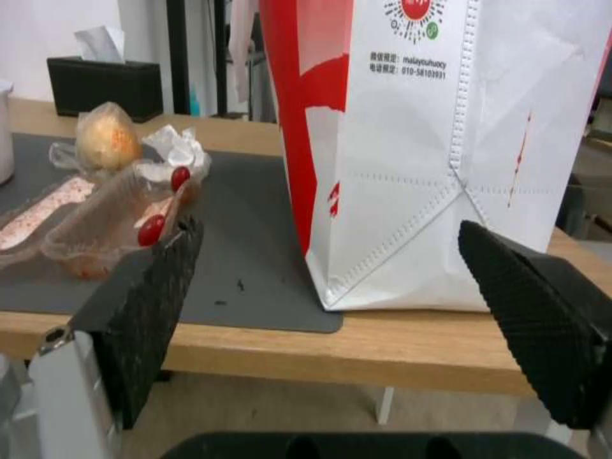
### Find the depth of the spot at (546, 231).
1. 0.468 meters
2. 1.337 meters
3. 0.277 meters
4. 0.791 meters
3.

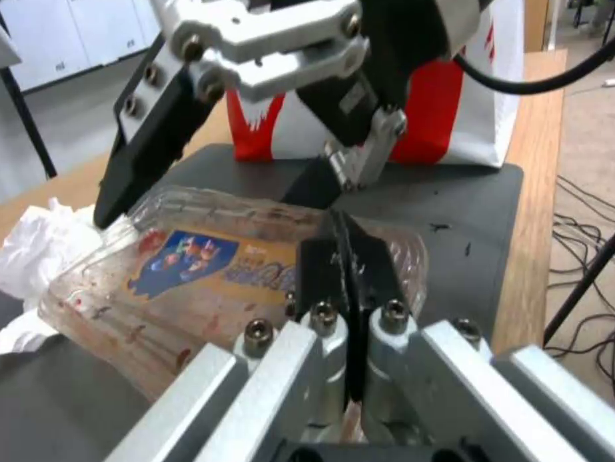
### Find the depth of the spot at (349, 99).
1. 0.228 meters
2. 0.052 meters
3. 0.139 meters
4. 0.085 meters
3.

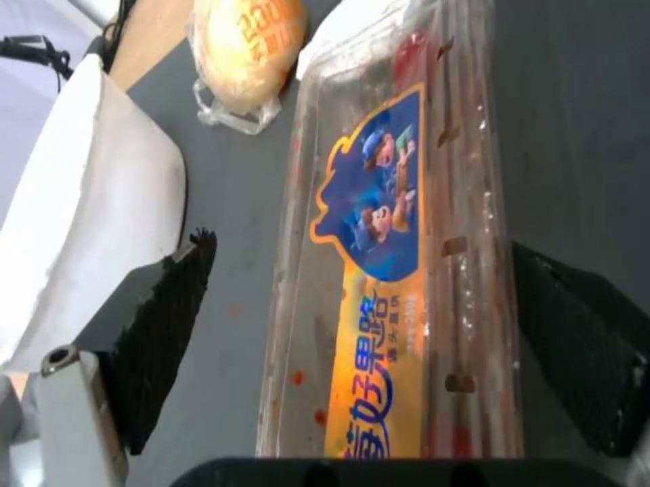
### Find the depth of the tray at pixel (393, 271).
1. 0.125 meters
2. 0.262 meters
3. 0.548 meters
1.

